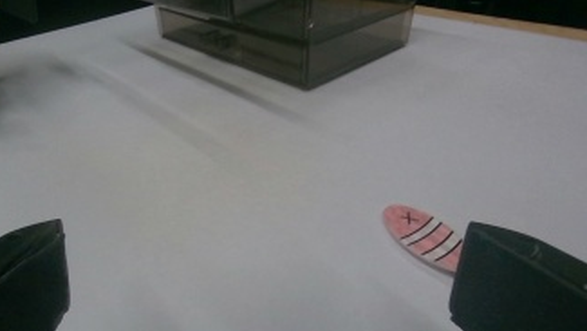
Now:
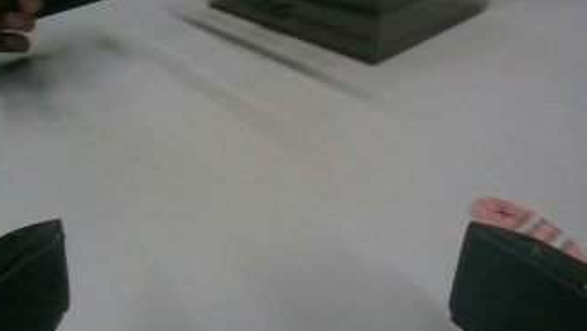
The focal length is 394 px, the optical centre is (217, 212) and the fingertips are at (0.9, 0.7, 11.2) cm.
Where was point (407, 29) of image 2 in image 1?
[336, 60]
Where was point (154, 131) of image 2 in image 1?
[101, 150]
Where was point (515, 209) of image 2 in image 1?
[418, 214]
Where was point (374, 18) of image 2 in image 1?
[305, 49]
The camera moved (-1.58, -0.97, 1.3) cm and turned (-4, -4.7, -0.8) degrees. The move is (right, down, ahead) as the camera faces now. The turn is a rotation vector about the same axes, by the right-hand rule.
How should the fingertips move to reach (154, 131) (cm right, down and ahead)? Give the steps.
In image 1: (101, 150)
Lens distortion: small
Without the rotation = (101, 150) rotated by (4, 4.7, 0.8) degrees = (135, 122)
Disparity in x = 135 - 154 = -19 px
Pixels from centre = 135 - 217 = -82 px
Depth = (focal length · move right - pixels from centre · move ahead) / disparity = (394 · (-1.58) - (-82) · 1.3) / (-19) = (-622.52 - (-106.6)) / (-19) = -515.92 / (-19) = 27.2 cm
Right of the camera = (x - centre x) · depth / focal length = (154 - 217) · 27.2 / 394 = -4.3 cm
Down from the camera = (y - centre y) · depth / focal length = (131 - 212) · 27.2 / 394 = -5.6 cm
Offset = (right, down, depth) - fingertips = (-4.3, -5.6, 27.2) - (0.9, 0.7, 11.2) = (-5.2, -6.3, 16.0) cm
Would closing now pinch that exact spot? no
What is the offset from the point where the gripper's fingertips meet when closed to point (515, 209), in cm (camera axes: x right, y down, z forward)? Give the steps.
In image 1: (418, 214)
Lens distortion: small
Without the rotation = (418, 214) rotated by (4, 4.7, 0.8) degrees = (461, 189)
Disparity in x = 461 - 515 = -54 px
Pixels from centre = 461 - 217 = 244 px
Depth = (focal length · move right - pixels from centre · move ahead) / disparity = (394 · (-1.58) - 244 · 1.3) / (-54) = (-622.52 - 317.2) / (-54) = -939.72 / (-54) = 17.4 cm
Right of the camera = (x - centre x) · depth / focal length = (515 - 217) · 17.4 / 394 = 13.2 cm
Down from the camera = (y - centre y) · depth / focal length = (209 - 212) · 17.4 / 394 = -0.1 cm
Offset = (right, down, depth) - fingertips = (13.2, -0.1, 17.4) - (0.9, 0.7, 11.2) = (12.3, -0.8, 6.2) cm
Would closing now pinch that exact spot? no
